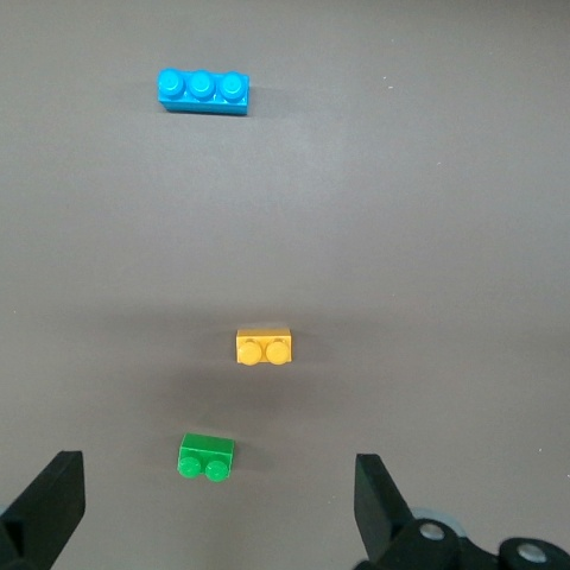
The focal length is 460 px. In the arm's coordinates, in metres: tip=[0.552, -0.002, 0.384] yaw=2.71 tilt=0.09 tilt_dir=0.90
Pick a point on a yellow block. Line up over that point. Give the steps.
Yellow block: at (265, 347)
Where the gripper would land: (248, 285)
Error right in the picture ≈ 0.017 m
Error up in the picture ≈ -0.066 m
Picture right, in the arm's axes = (cos(yaw), sin(yaw)) = (cos(2.71), sin(2.71)) = (-0.908, 0.418)
Picture up, in the arm's axes = (-sin(yaw), cos(yaw)) = (-0.418, -0.908)
Move = error right * picture right + error up * picture up = 0.017 * (-0.908, 0.418) + (-0.066) * (-0.418, -0.908) = (0.012, 0.067) m
Goal = tip + move = (0.552, -0.002) + (0.012, 0.067) = (0.564, 0.065) m
Length of the move = sqrt(0.012^2 + 0.067^2) = 0.068 m
Lined up before moving (within 0.02 m)? 0.068 >= 0.02, so no
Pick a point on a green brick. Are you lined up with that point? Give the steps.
Green brick: at (208, 456)
Where the gripper would land: (248, 285)
Error right in the picture ≈ -0.051 m
Error up in the picture ≈ -0.191 m
Picture right, in the arm's axes = (cos(yaw), sin(yaw)) = (cos(2.71), sin(2.71)) = (-0.908, 0.418)
Picture up, in the arm's axes = (-sin(yaw), cos(yaw)) = (-0.418, -0.908)
Move = error right * picture right + error up * picture up = -0.051 * (-0.908, 0.418) + (-0.191) * (-0.418, -0.908) = (0.126, 0.152) m
Goal = tip + move = (0.552, -0.002) + (0.126, 0.152) = (0.678, 0.150) m
Length of the move = sqrt(0.126^2 + 0.152^2) = 0.197 m
Lined up (within 0.02 m)? 0.197 >= 0.02, so no
